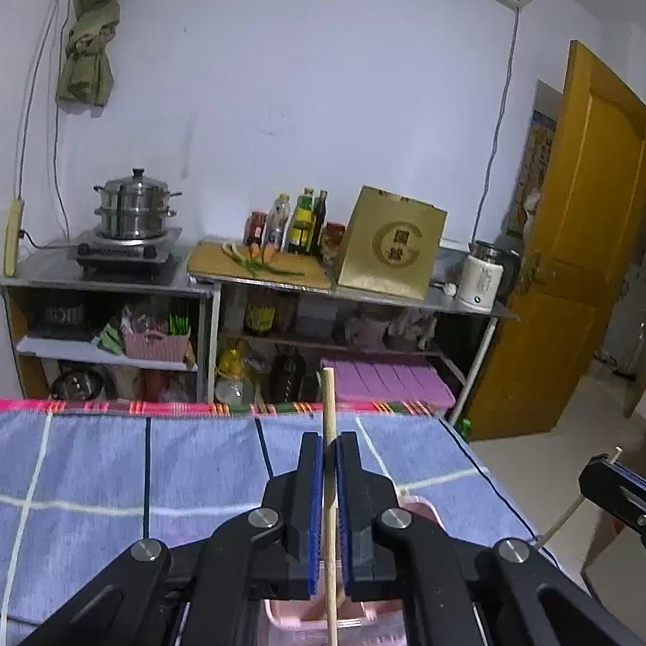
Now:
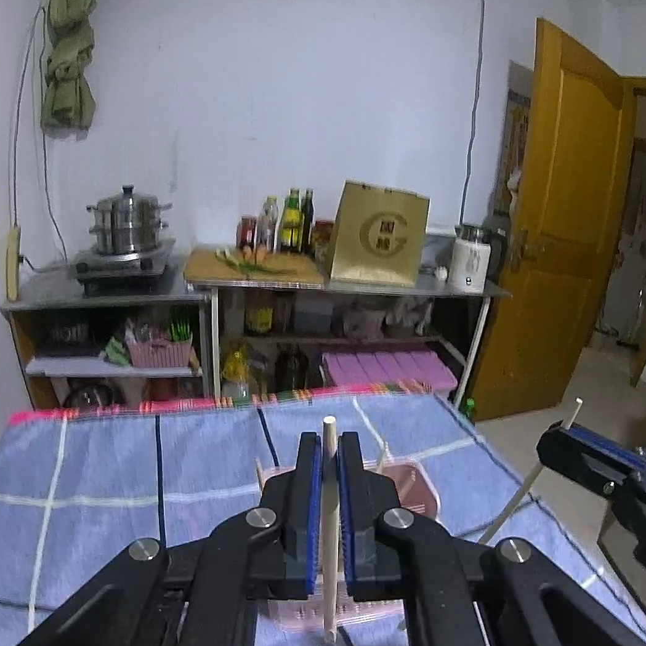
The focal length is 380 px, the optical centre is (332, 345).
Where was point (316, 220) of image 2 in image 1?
[328, 222]
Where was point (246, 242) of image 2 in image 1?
[253, 239]
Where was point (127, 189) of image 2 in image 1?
[137, 172]
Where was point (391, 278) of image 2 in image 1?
[400, 289]
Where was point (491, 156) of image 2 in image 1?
[509, 174]
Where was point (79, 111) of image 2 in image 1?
[96, 87]
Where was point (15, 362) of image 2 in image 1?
[6, 339]
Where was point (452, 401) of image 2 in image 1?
[449, 420]
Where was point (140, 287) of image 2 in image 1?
[141, 274]
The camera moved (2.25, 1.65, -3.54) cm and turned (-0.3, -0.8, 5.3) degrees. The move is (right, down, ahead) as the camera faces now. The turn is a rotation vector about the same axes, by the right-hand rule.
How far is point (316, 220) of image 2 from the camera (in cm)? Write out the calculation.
Match in image 1: (328, 222)
Lens distortion: small
Corrected for the turn = (328, 222) rotated by (0.3, 0.8, -5.3) degrees = (322, 220)
Disparity in x = 322 - 316 = 6 px, too small to triangulate
Depth ≈ 153.5 cm
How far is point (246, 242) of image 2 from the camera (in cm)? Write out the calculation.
Match in image 1: (253, 239)
Lens distortion: small
Corrected for the turn = (253, 239) rotated by (0.3, 0.8, -5.3) degrees = (249, 245)
Disparity in x = 249 - 246 = 3 px, too small to triangulate
Depth ≈ 147.2 cm
